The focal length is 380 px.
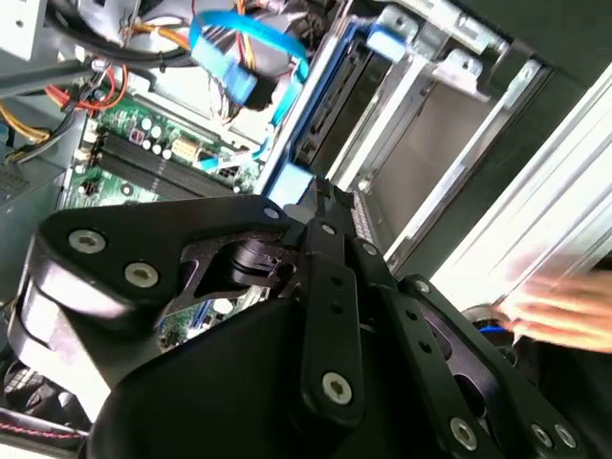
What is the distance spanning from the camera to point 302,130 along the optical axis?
0.635 feet

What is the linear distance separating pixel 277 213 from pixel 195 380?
0.205ft

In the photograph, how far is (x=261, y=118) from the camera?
329 millimetres

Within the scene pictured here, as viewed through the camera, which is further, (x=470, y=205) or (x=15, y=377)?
(x=15, y=377)

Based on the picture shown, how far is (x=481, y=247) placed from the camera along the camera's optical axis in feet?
1.319

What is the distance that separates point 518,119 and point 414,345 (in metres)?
0.132

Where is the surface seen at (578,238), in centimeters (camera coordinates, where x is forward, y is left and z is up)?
(39.4, -28.8, -1.1)

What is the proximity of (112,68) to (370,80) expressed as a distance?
233mm

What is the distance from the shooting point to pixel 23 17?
158 mm

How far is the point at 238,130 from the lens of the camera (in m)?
0.336

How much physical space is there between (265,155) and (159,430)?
0.253 meters

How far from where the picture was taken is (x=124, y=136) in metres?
0.329

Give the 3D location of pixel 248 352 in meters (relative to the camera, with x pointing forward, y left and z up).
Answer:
(0.071, 0.011, -0.023)

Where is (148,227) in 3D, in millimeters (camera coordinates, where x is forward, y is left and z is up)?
(81, 34, 0)

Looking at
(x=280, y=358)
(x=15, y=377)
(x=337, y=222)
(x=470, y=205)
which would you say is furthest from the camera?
(x=15, y=377)

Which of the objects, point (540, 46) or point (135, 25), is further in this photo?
point (135, 25)

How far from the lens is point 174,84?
320 millimetres

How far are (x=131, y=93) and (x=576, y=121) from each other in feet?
1.298

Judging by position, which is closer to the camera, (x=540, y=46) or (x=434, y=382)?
(x=434, y=382)

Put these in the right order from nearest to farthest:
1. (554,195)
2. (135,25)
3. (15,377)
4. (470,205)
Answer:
(470,205) < (135,25) < (15,377) < (554,195)

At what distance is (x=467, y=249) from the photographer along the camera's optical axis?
15.91 inches

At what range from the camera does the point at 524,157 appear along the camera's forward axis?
0.173 metres

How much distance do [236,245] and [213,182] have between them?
250 millimetres
